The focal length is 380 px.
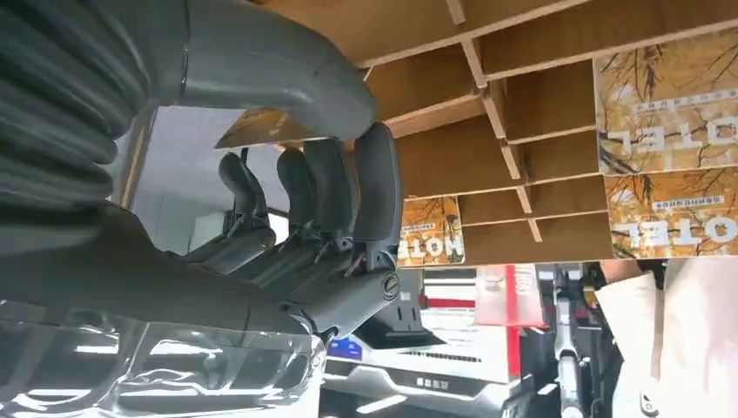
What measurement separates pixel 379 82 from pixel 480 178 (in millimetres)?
66

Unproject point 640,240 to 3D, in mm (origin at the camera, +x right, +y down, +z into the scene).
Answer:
(119, 13, 164)

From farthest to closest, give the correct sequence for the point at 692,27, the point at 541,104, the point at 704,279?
the point at 704,279
the point at 541,104
the point at 692,27

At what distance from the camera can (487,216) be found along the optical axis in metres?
0.200

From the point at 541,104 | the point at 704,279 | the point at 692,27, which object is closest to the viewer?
the point at 692,27

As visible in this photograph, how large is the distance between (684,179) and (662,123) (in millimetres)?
44

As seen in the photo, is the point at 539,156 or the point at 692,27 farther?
the point at 539,156

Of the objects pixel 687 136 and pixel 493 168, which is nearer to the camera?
pixel 687 136

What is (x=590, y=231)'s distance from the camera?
0.194 metres

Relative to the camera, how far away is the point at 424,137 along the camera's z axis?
0.204 metres

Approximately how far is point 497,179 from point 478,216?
0.031 meters

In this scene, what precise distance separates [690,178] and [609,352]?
2.042 metres

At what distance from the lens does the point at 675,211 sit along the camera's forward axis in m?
0.157

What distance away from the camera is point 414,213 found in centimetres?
21.7

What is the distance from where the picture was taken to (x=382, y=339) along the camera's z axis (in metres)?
1.227

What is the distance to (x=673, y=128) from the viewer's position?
12.7 centimetres

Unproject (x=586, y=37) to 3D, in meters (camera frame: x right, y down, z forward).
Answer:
(0.071, -0.057, 0.122)

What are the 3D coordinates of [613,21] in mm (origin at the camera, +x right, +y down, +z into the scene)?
(78, -61, 120)

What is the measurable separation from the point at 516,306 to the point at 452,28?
39.6 cm

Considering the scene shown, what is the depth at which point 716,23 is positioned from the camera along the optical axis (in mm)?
107

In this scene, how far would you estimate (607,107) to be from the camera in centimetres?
13.6

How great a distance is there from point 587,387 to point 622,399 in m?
0.163

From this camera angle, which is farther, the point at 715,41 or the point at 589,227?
the point at 589,227
